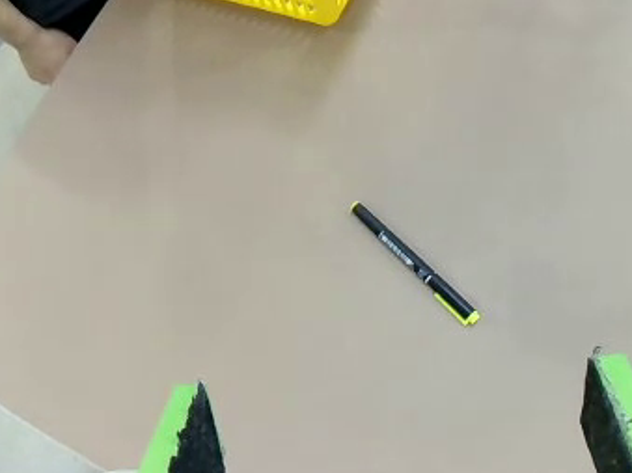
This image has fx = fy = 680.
So how far away from us is the spot at (556, 339) in this picture, in inches?
Answer:
Somewhere near 19.1 inches.
What depth does the camera see the spot at (232, 330) at, in inches?
Answer:
Estimated at 20.5 inches.
Any idea how far the spot at (532, 218) is from the spot at (371, 131), in inches?
Answer:
I'd say 6.0 inches.
Please report the distance between the lens and the spot at (345, 174). Give it in inches.
Answer:
Roughly 21.8 inches from the viewpoint.
Checking: how far is the spot at (457, 326) from my camera right now, in inches?
Answer:
The depth is 19.6 inches.
